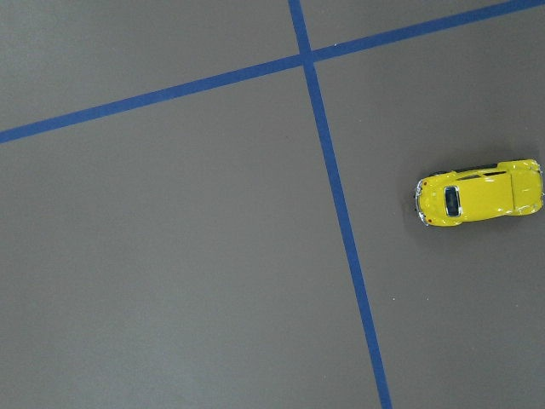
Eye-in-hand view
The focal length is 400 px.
3D dist the surface at 162,308 to the surface at 397,243: 231 millimetres
the surface at 397,243 z-depth: 369 millimetres
the surface at 426,91 range from camera: 351 millimetres
the surface at 242,55 observed depth: 349 millimetres
